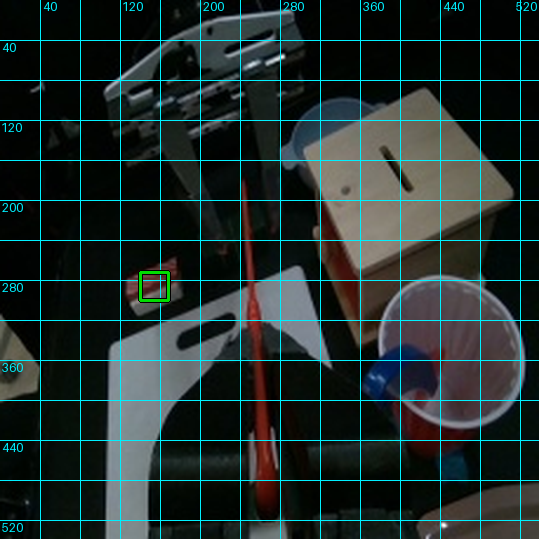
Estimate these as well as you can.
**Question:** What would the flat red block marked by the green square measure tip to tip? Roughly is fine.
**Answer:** Around 3 in.

